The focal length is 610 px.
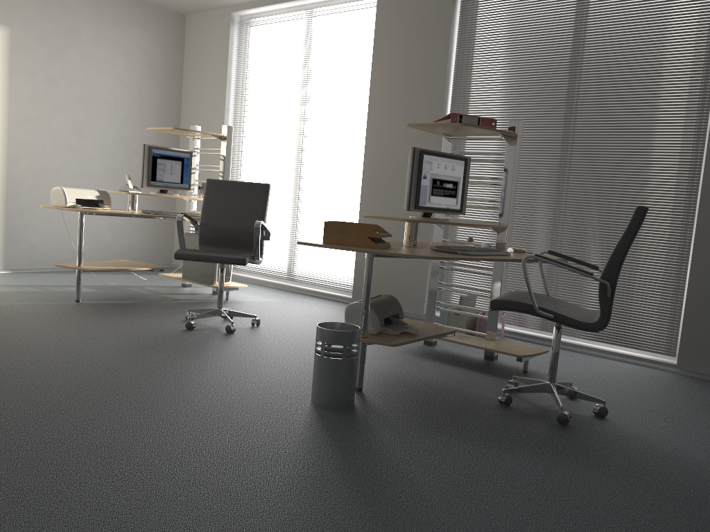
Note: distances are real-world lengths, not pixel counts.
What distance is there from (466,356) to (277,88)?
12.8 ft

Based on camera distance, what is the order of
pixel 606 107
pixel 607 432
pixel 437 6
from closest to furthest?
pixel 607 432
pixel 606 107
pixel 437 6

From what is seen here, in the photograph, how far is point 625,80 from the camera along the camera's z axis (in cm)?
436

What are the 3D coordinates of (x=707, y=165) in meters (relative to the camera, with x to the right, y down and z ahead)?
(2.30, -0.66, 4.01)

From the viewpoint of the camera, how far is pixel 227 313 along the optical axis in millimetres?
4428

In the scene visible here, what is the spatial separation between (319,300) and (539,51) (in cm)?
289

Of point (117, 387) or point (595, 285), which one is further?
point (595, 285)

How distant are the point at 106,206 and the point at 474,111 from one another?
3.14 metres

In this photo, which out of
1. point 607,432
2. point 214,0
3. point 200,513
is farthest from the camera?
point 214,0

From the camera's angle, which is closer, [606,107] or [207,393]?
[207,393]

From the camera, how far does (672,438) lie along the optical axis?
2.82 meters

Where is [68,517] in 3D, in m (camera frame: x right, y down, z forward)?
(-0.81, 0.71, 1.74)

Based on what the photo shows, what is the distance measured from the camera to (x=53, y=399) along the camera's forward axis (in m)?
2.66

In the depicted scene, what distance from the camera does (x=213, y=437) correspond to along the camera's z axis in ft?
7.85

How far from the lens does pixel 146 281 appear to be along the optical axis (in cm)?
618

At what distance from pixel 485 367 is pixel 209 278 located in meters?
2.67

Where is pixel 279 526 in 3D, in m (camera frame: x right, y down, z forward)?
(-0.22, 0.76, 1.79)

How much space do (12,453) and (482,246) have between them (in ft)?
9.30

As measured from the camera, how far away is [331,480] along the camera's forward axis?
2.11 meters

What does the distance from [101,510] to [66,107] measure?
218 inches

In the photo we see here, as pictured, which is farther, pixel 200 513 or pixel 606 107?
pixel 606 107

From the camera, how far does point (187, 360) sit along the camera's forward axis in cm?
344

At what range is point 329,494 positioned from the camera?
2.01 meters
